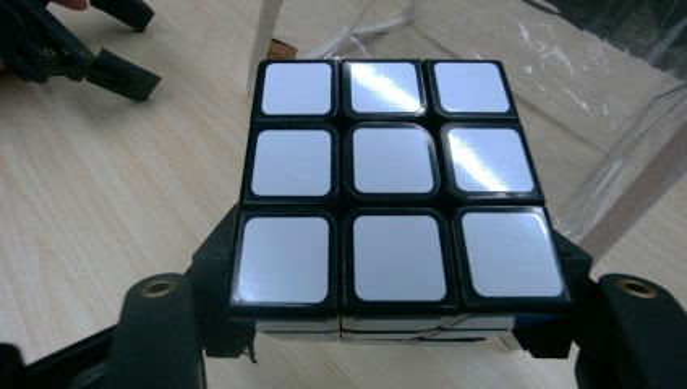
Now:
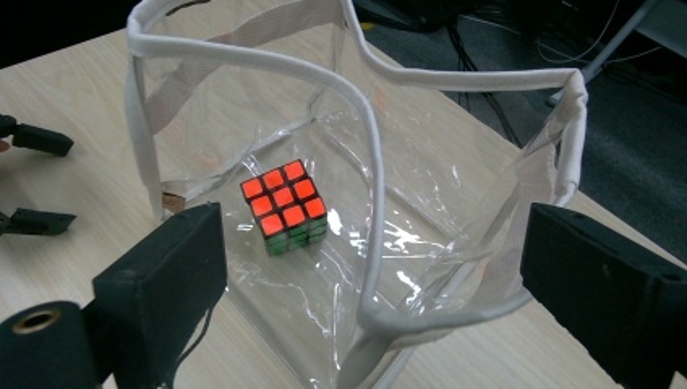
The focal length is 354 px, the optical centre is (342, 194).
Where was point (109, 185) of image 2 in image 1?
[192, 61]
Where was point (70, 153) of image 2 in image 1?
[148, 29]
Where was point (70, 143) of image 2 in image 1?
[150, 13]
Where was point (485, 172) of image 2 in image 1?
[616, 83]
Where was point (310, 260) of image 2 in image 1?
hidden
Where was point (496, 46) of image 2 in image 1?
hidden
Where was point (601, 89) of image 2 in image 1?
hidden
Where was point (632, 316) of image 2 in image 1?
on the gripper
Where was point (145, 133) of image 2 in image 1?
out of view
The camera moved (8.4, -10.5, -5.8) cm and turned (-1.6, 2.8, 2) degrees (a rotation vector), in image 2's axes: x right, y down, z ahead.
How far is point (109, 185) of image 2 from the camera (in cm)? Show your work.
Match in image 1: (192, 61)
Lens distortion: small
With the camera's turn undone = (192, 61) rotated by (1.6, -2.8, -2) degrees = (164, 52)
Shift in y = 52 - 185 = -133 px
Pixels from centre = 52 - 194 = -142 px
Depth = (focal length · move down - pixels from centre · move ahead) / shift = (354 · (-10.5) - (-142) · (-5.8)) / (-133) = (-3717 - 823.6) / (-133) = -4540.6 / (-133) = 34.1 cm
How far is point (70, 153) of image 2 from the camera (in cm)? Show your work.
Match in image 1: (148, 29)
Lens distortion: small
With the camera's turn undone = (148, 29) rotated by (1.6, -2.8, -2) degrees = (116, 19)
Shift in y = 19 - 153 = -134 px
Pixels from centre = 19 - 194 = -175 px
Depth = (focal length · move down - pixels from centre · move ahead) / shift = (354 · (-10.5) - (-175) · (-5.8)) / (-134) = (-3717 - 1015) / (-134) = -4732 / (-134) = 35.3 cm
